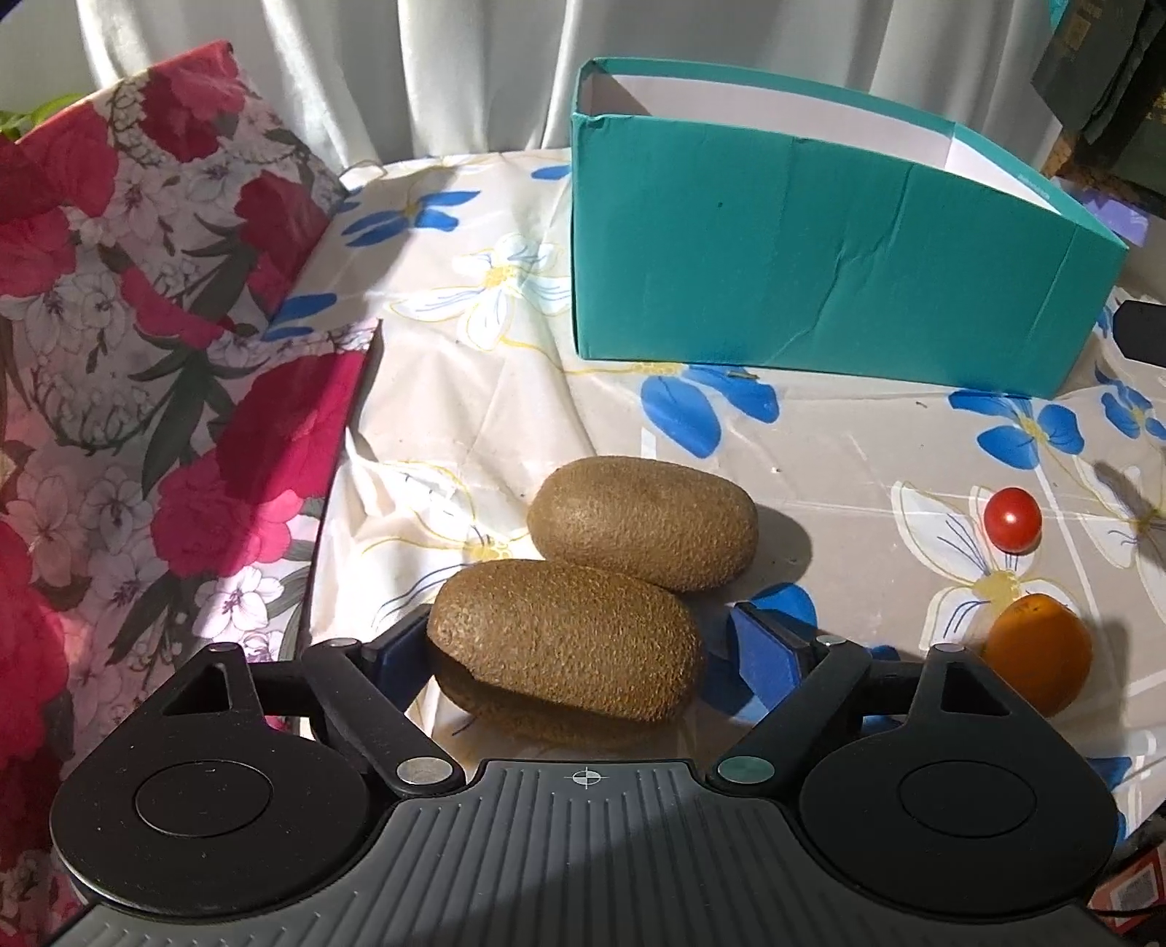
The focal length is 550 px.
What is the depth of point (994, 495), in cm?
17.4
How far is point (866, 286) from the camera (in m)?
0.197
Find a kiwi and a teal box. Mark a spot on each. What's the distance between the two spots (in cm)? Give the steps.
Kiwi: at (678, 527), depth ≈ 14.3 cm
Teal box: at (755, 218), depth ≈ 18.0 cm
Offset across the image ≈ 11.7 cm
Depth offset = 18.0 - 14.3 = 3.7 cm
Total distance = √(offset across the image² + depth offset²) = √(11.7² + 3.7²) = 12.3 cm
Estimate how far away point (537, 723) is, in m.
0.123
